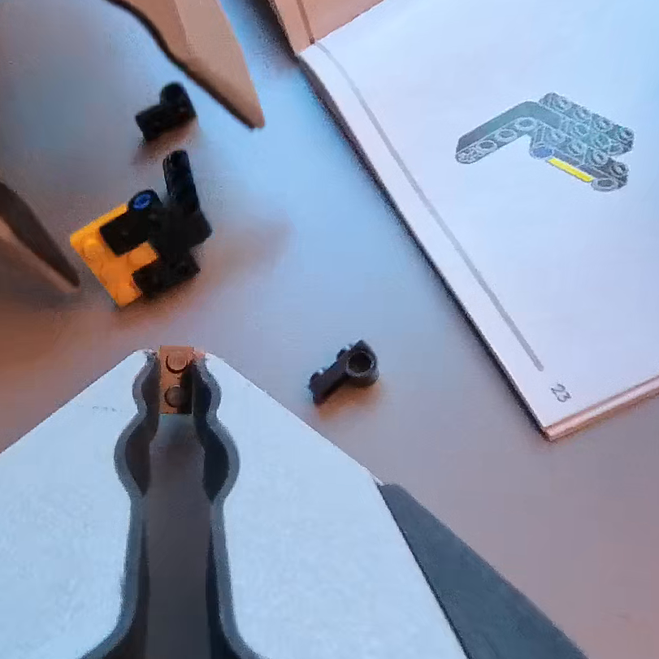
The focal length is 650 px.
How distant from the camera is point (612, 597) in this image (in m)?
0.14

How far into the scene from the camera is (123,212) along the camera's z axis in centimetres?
15.4

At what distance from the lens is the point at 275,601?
0.243ft

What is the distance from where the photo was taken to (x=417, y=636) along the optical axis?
0.07 m

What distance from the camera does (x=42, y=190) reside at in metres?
0.19

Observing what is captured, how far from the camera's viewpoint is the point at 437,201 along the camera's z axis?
170 mm

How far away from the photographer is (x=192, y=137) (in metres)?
0.19

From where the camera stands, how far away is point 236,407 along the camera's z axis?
11.2 centimetres

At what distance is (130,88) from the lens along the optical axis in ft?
0.66
